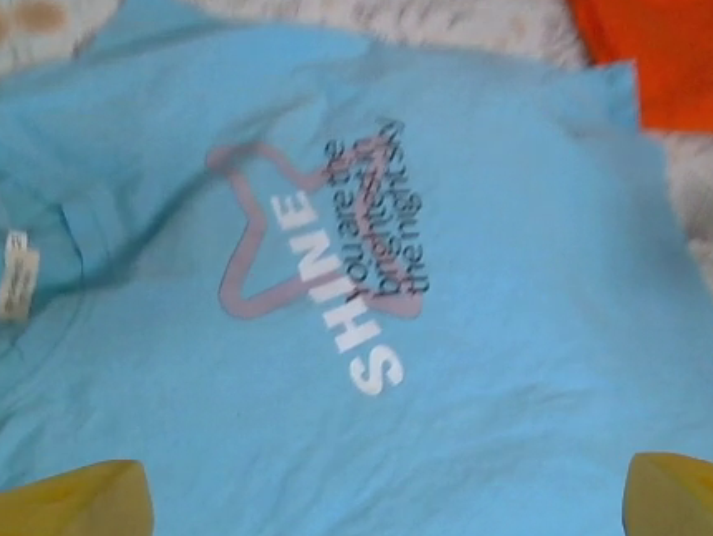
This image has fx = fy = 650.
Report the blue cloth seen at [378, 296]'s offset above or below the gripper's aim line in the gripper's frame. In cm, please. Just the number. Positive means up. -14.7
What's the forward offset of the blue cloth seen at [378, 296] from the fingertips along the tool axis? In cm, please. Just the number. 30.8
